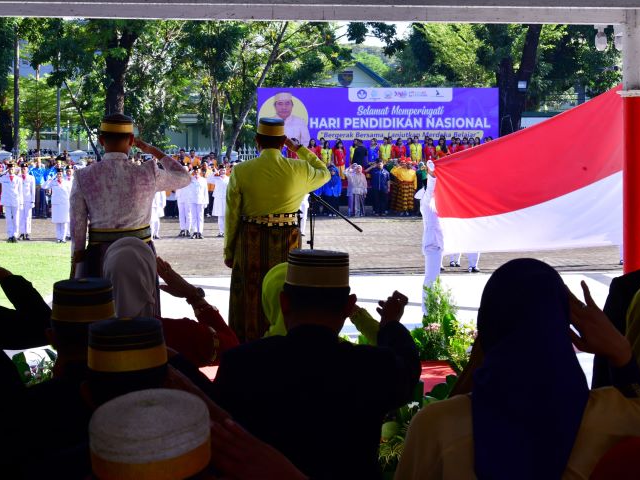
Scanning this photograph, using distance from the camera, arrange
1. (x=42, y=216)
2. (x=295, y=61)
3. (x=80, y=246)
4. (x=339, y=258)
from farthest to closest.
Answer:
(x=295, y=61) → (x=42, y=216) → (x=80, y=246) → (x=339, y=258)

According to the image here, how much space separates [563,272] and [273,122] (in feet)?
31.1

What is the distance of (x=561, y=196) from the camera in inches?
328

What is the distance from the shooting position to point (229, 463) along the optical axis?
1.97 m

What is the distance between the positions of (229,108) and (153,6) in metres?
37.2

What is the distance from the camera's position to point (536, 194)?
8.42 meters

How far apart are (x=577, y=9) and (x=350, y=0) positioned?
205 cm

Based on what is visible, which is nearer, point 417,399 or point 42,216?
point 417,399

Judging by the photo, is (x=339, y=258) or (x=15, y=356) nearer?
(x=339, y=258)

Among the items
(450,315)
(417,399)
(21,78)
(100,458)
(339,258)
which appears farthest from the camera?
(21,78)

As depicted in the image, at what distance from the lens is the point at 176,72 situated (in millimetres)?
33051

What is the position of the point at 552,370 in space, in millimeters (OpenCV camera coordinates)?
(495, 278, 2088)

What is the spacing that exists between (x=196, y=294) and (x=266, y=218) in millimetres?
2605

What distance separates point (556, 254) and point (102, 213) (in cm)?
1325

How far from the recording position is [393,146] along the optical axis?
97.5 feet

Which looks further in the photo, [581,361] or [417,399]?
[581,361]

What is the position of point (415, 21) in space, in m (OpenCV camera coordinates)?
(0.59, -1.35, 6.07)

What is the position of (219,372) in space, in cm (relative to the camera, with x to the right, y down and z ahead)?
(-26, 35, 256)

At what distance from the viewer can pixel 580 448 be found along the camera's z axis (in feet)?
7.00

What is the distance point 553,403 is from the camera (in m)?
2.09

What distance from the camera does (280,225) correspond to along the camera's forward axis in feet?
20.2

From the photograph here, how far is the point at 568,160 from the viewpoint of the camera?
27.0 ft

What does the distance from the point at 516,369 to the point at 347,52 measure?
32.3 meters
